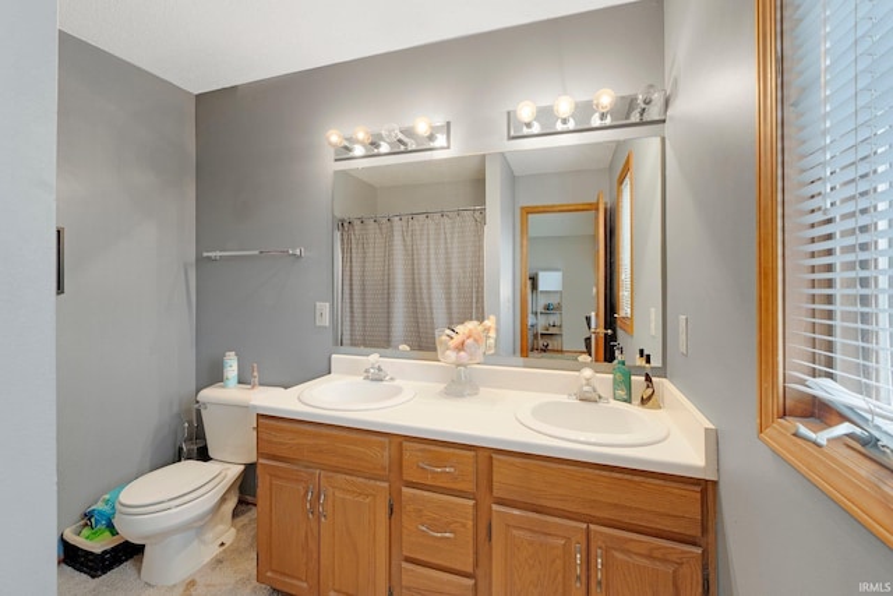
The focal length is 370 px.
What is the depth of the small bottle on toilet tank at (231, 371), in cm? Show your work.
Endpoints: (230, 351), (231, 388)
Real span ~ 20.6 cm
Apparent span = sqrt((231 - 230)**2 + (388 - 351)**2) = 37 px
Distance = focal length * real span / apparent span = 370 * 20.6 / 37 = 206.0 cm
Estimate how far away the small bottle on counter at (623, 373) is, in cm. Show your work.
Endpoints: (620, 345), (620, 401)
Real span ~ 22.4 cm
Apparent span = 401 - 345 = 56 px
Distance = focal length * real span / apparent span = 370 * 22.4 / 56 = 148.0 cm
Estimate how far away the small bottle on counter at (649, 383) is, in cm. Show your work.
Endpoints: (649, 354), (649, 408)
Real span ~ 20.6 cm
Apparent span = 408 - 354 = 54 px
Distance = focal length * real span / apparent span = 370 * 20.6 / 54 = 141.1 cm
